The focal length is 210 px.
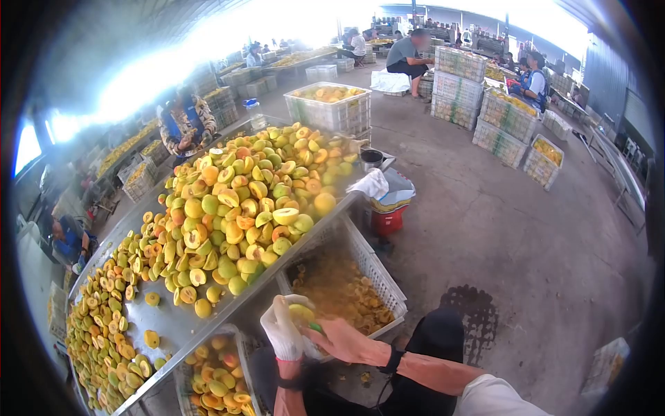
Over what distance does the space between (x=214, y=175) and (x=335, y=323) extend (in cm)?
63.8

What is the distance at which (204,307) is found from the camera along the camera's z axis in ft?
1.689

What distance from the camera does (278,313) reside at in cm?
31.5

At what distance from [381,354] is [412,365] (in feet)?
0.207

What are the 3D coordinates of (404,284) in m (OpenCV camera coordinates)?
(0.346, 0.396, 1.035)

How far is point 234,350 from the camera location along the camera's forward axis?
542mm

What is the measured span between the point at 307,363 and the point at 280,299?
18.2cm

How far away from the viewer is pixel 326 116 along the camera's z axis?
1.160m

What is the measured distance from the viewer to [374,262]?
0.791 m

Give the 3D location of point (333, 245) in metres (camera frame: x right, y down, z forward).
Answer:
(-0.031, 0.191, 1.130)

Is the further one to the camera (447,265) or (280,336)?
(447,265)

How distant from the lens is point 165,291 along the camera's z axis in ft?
1.807

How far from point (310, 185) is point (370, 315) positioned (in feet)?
1.880

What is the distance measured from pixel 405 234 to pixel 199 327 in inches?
44.99

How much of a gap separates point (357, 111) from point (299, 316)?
1.271 metres

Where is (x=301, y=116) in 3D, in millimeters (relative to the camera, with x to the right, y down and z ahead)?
(-267, -666, 1406)

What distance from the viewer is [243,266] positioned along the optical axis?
548 mm

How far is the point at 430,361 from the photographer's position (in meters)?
0.284

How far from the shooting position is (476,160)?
5.660 feet
